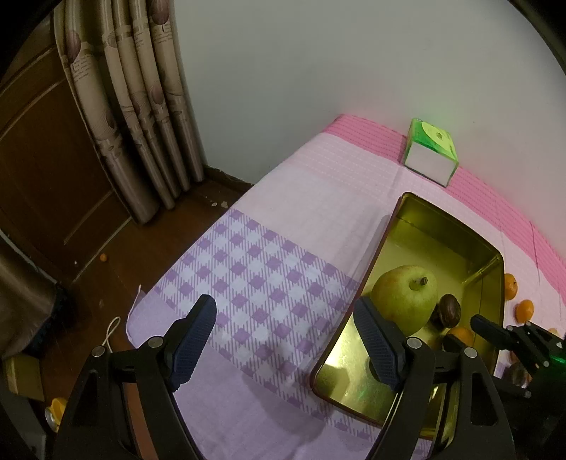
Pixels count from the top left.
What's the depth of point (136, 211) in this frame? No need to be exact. From the lens, point (136, 211) is about 81 centimeters away.
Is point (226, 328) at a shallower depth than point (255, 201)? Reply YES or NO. YES.
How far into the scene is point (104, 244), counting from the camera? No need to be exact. The distance from the camera to point (104, 244) is 84 centimeters.
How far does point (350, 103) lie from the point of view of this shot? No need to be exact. From the lens, point (350, 103) is about 43 centimeters away.
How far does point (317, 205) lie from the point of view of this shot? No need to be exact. The camera sees point (317, 205) at a depth of 27 centimeters.
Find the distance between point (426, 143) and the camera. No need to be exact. The z-distance from the camera to point (426, 143) is 28 centimeters.
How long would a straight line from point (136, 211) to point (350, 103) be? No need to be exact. Point (136, 211) and point (350, 103) are 92 centimeters apart.
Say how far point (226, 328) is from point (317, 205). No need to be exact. The straight-line distance between point (226, 328) and point (317, 205) is 18 centimeters.
